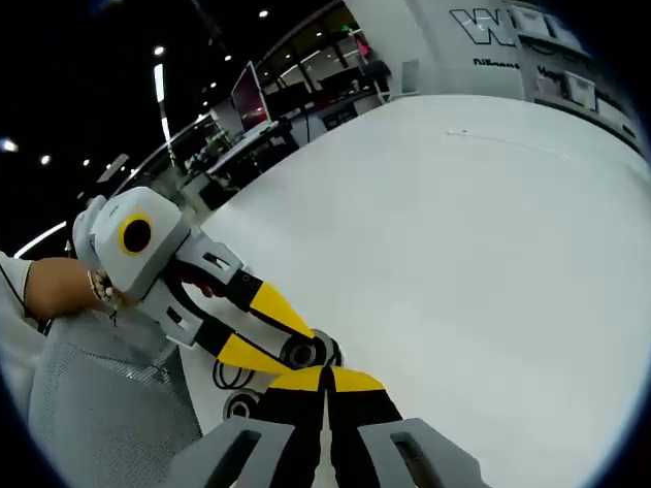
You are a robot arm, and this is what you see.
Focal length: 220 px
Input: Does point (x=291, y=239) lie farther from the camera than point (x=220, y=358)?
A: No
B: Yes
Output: B
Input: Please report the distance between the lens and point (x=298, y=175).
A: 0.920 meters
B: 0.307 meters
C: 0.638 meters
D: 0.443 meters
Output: D
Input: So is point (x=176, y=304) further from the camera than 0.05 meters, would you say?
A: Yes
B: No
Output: A
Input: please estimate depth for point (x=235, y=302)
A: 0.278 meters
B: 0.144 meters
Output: B
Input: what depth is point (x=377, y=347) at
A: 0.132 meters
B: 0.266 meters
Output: A
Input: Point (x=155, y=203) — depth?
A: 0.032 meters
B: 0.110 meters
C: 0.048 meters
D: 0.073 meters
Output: B
